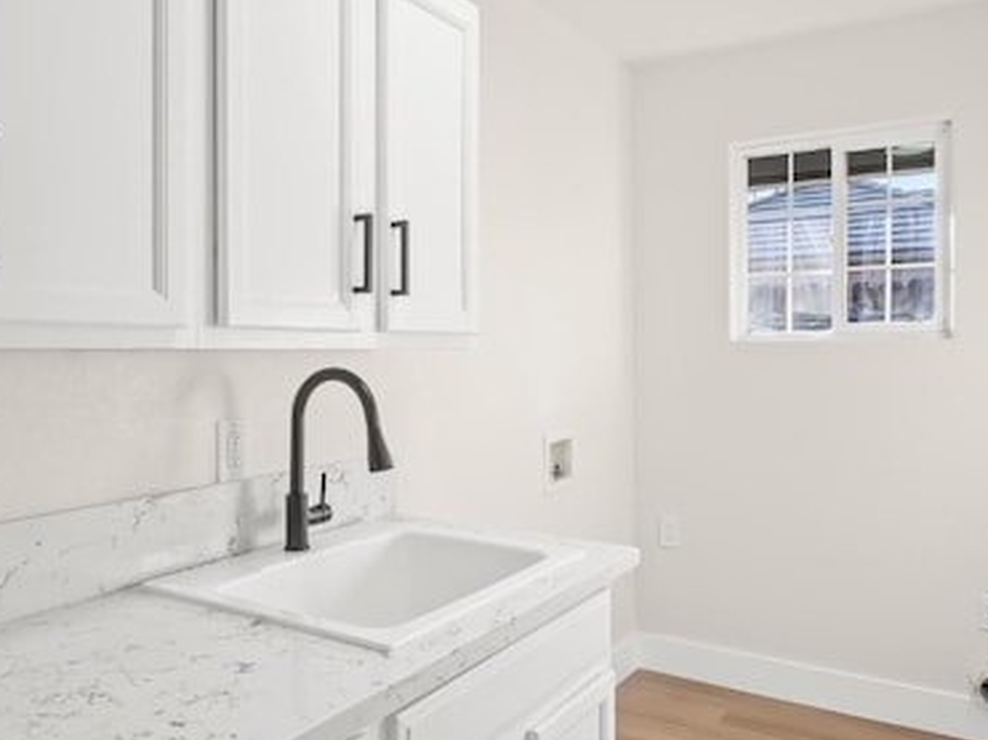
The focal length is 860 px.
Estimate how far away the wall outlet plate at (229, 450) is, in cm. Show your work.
Edge pixels: (227, 418), (228, 482)
Physical size ≈ 13.2 cm
Size in the image = sqrt((228 - 227)^2 + (482 - 418)^2) = 64 px
Distance from the camera = focal length * physical size / size in the image = 860 * 13.2 / 64 = 177.4 cm
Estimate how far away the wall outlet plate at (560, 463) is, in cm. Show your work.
Edge pixels: (559, 437), (561, 483)
Physical size ≈ 16.3 cm
Size in the image = sqrt((561 - 559)^2 + (483 - 437)^2) = 46 px
Distance from the camera = focal length * physical size / size in the image = 860 * 16.3 / 46 = 304.7 cm
